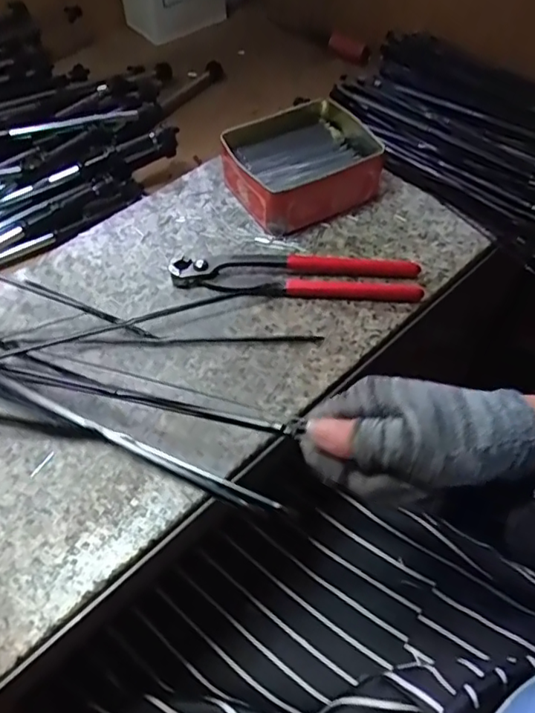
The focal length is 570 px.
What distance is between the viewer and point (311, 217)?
0.505 meters

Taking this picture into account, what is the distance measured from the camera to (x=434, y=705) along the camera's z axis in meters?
0.356

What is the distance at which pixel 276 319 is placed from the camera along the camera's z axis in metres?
0.442

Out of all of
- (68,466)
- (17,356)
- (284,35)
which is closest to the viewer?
(68,466)

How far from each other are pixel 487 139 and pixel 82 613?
50.6 cm

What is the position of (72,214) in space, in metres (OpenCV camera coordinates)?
(-0.176, -0.129, 0.513)

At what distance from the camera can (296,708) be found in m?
0.422

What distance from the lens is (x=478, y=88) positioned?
1.873 ft

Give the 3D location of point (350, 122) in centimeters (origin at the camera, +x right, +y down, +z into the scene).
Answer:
(7.6, -21.4, 52.0)

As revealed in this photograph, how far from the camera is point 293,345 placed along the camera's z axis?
1.390 feet

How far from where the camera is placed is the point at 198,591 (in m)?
0.501

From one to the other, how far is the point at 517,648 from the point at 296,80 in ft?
2.088

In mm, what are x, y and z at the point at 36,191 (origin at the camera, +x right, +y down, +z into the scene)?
(-215, -154, 527)

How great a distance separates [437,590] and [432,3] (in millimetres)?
594

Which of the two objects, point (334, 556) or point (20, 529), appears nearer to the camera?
point (20, 529)

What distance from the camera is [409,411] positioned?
0.293 m

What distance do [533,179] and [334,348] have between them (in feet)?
0.737

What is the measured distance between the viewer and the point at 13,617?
1.041 feet

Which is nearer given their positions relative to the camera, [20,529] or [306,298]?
[20,529]

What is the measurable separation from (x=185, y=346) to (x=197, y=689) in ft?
0.881

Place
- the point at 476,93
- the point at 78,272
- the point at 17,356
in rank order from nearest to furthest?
the point at 17,356
the point at 78,272
the point at 476,93

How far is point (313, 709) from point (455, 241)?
38.8cm

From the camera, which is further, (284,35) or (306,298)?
(284,35)
